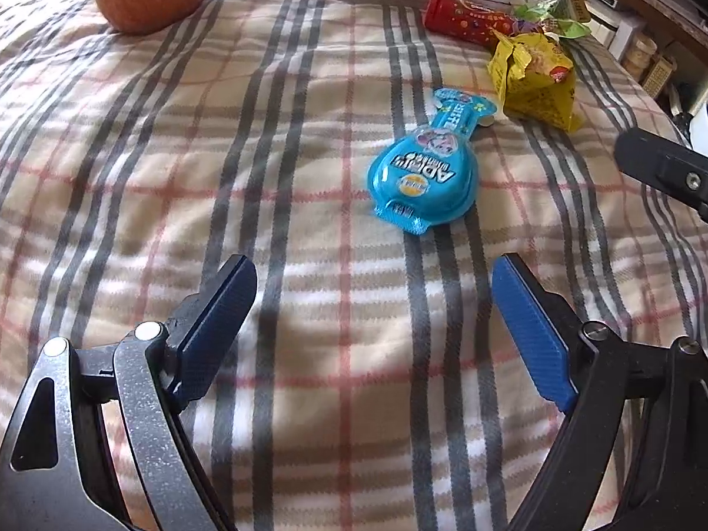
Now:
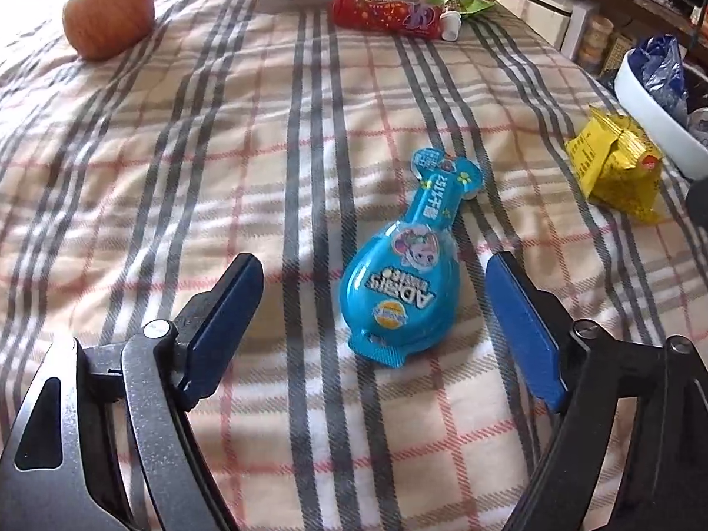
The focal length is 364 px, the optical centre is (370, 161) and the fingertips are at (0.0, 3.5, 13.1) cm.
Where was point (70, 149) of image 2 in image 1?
[99, 159]
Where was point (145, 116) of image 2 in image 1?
[202, 124]
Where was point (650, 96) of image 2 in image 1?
out of view
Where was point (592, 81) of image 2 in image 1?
[675, 129]
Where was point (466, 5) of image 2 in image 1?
[564, 27]
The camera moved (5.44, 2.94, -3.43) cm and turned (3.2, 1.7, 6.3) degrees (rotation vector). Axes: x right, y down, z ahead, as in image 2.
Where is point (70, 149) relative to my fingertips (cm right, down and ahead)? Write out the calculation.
Same point in image 1: (99, 159)
Lens distortion: too large to triangulate
Depth by eye ~ 17.4 cm
Right of the camera ~ -19.2 cm
Down from the camera ~ -0.8 cm
From the fingertips = (right, down, depth) - fingertips = (-19.2, -0.8, 17.4) - (0.0, 3.5, 13.1) = (-19.2, -4.3, 4.3) cm
Is that point where the fingertips would close? no
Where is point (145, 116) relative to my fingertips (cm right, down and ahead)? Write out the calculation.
Same point in image 1: (202, 124)
Lens distortion: too large to triangulate
Depth by eye ~ 20.0 cm
Right of the camera ~ -14.4 cm
Down from the camera ~ -2.9 cm
From the fingertips = (right, down, depth) - fingertips = (-14.4, -2.9, 20.0) - (0.0, 3.5, 13.1) = (-14.4, -6.4, 6.9) cm
Is that point where the fingertips would close? no
